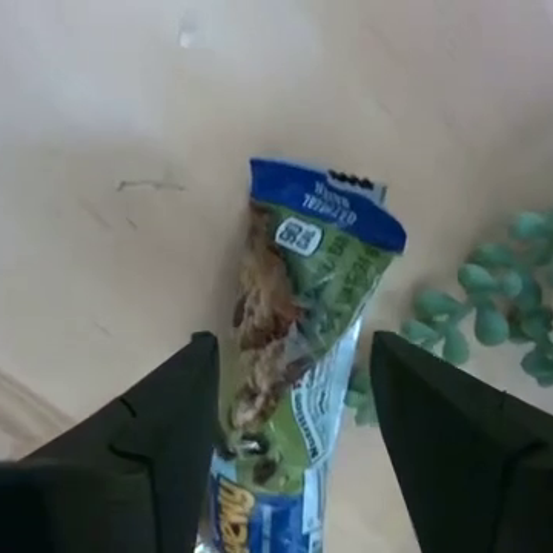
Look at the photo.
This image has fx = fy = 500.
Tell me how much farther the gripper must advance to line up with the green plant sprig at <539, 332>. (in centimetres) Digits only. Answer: 2.5
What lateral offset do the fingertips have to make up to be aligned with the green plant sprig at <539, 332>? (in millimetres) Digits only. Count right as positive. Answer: 65
